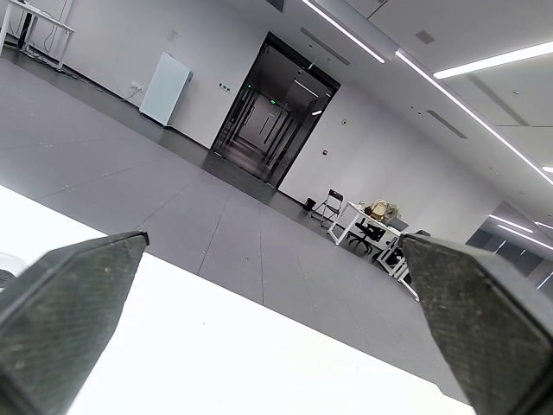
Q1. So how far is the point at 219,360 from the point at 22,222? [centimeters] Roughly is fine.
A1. 29 cm

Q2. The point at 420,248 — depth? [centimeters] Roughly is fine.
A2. 8 cm

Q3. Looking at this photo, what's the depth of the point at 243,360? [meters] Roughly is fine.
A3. 0.32 m

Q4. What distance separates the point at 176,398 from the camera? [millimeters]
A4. 238 mm

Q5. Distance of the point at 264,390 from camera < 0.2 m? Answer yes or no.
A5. No

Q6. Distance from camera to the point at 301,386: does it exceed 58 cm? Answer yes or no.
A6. No

